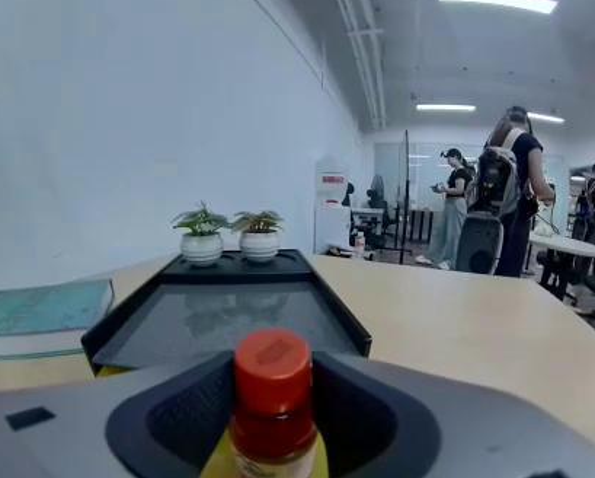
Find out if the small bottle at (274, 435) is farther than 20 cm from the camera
No

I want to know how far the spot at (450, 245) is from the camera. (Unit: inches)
Estimated at 116 in.

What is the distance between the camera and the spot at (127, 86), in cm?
It's about 45 cm away.

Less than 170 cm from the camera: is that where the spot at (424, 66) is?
No

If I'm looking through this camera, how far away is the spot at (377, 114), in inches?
Close to 174 in.

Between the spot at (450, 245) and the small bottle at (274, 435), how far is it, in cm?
My estimate is 366 cm.

